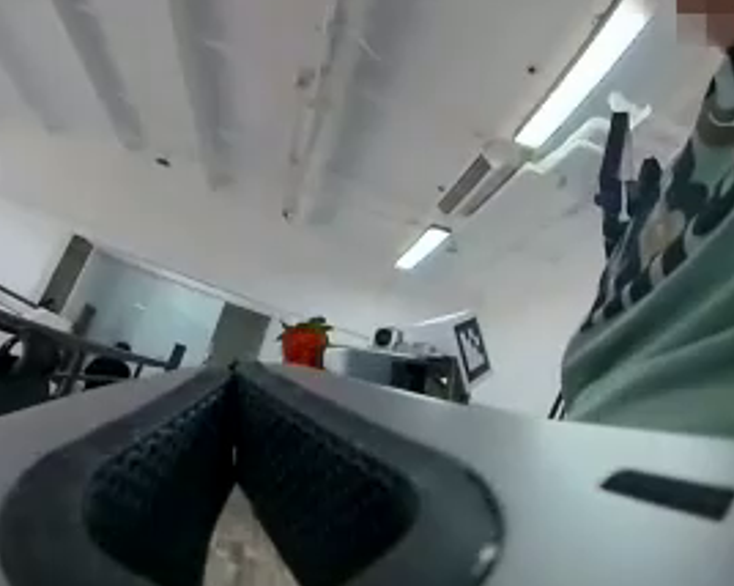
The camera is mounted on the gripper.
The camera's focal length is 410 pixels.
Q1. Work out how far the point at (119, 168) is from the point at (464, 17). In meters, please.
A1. 5.47 m.

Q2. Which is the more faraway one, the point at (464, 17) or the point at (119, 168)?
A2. The point at (119, 168).

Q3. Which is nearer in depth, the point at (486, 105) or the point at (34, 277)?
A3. The point at (486, 105).

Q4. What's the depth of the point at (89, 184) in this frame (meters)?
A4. 5.23 m.

